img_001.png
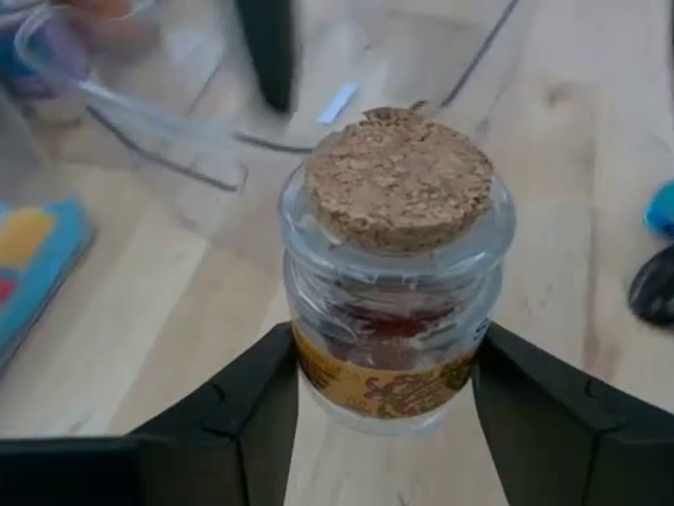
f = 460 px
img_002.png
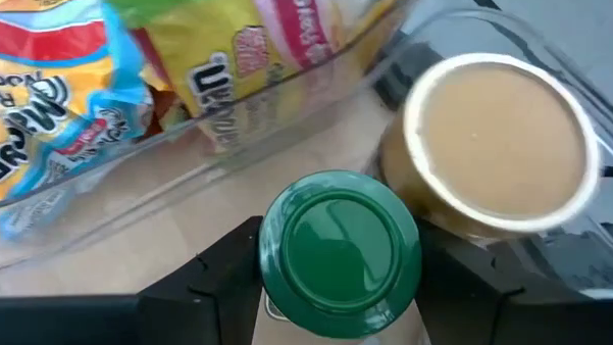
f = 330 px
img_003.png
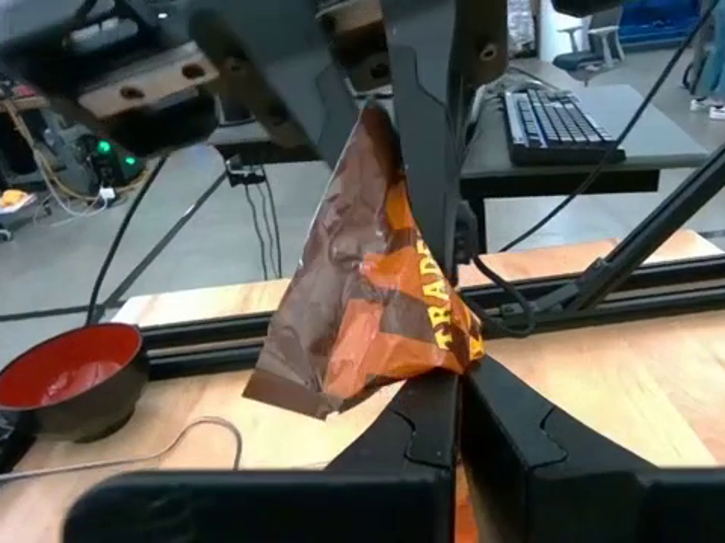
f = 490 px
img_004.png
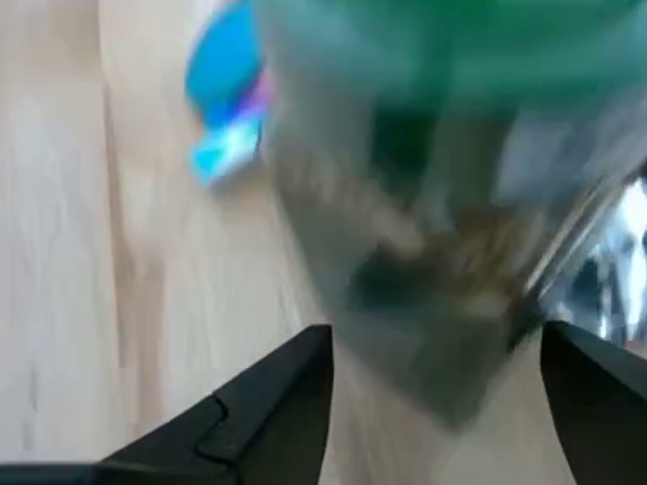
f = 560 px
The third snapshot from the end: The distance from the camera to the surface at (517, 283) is 0.063 m.
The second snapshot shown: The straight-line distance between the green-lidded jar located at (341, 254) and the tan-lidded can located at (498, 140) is 0.059 m.
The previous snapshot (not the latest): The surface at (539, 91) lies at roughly 0.986 m from the camera.
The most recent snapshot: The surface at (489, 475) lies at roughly 0.122 m from the camera.
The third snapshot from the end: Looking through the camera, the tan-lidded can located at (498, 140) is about 0.099 m away.
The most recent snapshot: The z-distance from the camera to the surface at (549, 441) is 0.123 m.
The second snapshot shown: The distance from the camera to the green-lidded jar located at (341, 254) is 0.085 m.
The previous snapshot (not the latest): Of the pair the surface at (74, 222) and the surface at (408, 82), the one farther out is the surface at (74, 222).
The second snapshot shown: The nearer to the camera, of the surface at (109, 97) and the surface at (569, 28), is the surface at (109, 97).
